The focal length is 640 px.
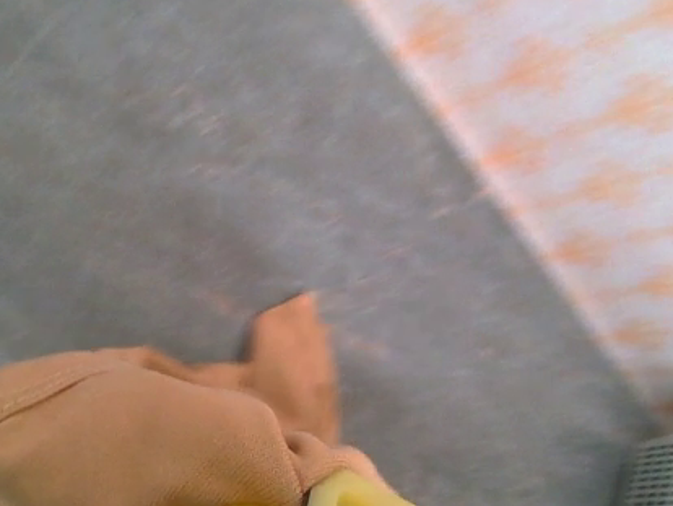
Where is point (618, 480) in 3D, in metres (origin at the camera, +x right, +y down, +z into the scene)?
(0.320, 0.260, 0.741)

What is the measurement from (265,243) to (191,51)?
14.4cm

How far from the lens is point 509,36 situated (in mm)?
564

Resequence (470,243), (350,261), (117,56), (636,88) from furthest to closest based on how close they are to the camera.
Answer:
(470,243)
(636,88)
(350,261)
(117,56)

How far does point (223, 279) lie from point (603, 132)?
37.7cm

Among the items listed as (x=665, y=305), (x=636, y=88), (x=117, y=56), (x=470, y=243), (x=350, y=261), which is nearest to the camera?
(x=117, y=56)

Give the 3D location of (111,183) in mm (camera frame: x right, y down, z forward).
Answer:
(-139, -43, 386)

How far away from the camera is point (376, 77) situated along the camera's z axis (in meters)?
0.579

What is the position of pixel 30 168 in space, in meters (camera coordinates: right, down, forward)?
(-0.175, -0.048, 0.354)

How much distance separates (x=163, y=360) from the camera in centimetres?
38.4

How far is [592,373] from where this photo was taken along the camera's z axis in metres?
0.745

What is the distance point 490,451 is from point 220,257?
32.5cm

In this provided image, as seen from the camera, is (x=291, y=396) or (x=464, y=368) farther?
(x=464, y=368)

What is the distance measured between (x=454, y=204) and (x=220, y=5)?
28.3 cm

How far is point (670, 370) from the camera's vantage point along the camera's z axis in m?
0.782

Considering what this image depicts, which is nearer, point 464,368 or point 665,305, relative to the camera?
point 464,368

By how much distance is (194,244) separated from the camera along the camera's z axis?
0.418 m

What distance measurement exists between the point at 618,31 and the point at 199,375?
0.420 meters

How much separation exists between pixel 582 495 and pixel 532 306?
0.207 meters

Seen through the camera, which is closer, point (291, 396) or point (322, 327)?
point (291, 396)

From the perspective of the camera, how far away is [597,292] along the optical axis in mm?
738

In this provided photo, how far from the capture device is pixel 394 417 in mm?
515

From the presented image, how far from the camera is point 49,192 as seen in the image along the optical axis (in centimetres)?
35.9
